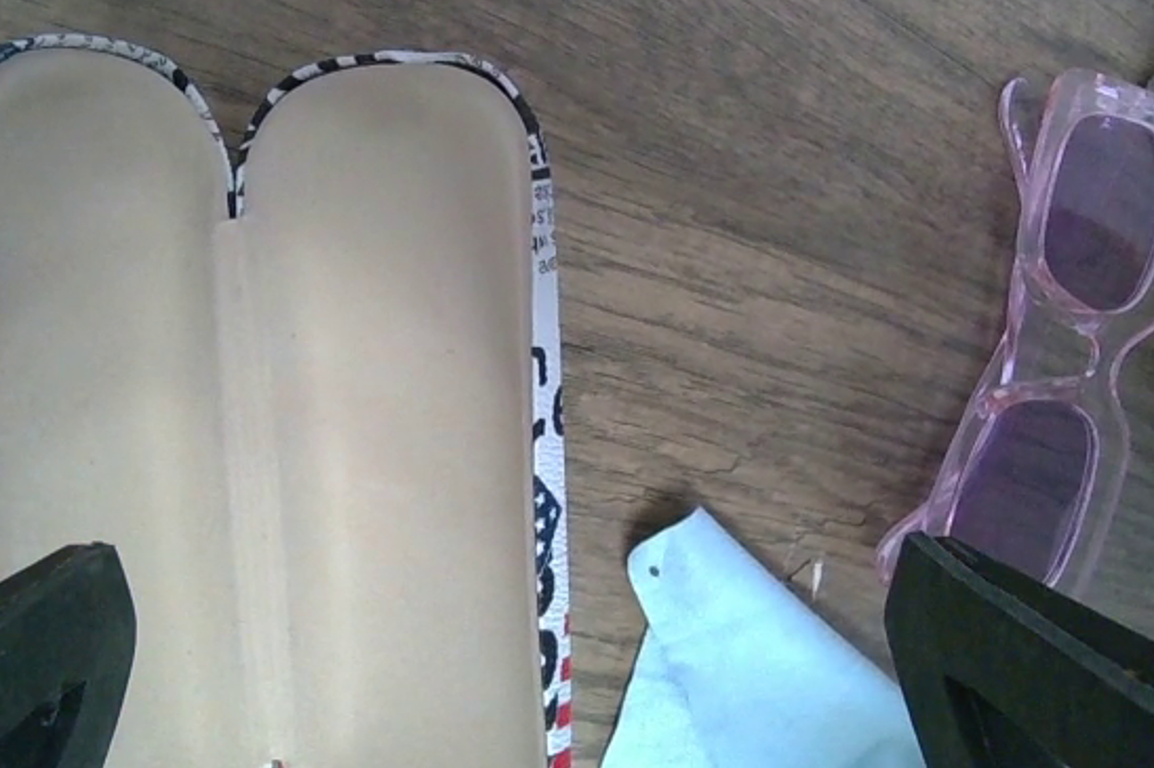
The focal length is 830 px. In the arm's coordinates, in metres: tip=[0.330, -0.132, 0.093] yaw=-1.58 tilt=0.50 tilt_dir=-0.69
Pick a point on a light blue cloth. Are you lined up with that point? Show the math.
Light blue cloth: at (746, 695)
Spot straight below the gripper: (398, 452)
Offset right in the image: about 0.092 m
Offset up in the image: about -0.076 m
Image right, in the arm's axes = (cos(yaw), sin(yaw)) = (cos(-1.58), sin(-1.58)) = (-0.009, -1.000)
Image up, in the arm's axes = (-sin(yaw), cos(yaw)) = (1.000, -0.009)
Move = offset right * image right + offset up * image up = 0.092 * (-0.009, -1.000) + (-0.076) * (1.000, -0.009) = (-0.077, -0.091) m
Target = tip + move = (0.330, -0.132) + (-0.077, -0.091) = (0.253, -0.223) m
Distance to move = sqrt((-0.077)^2 + (-0.091)^2) = 0.119 m
Lined up (within 0.02 m)? 0.119 >= 0.02, so no
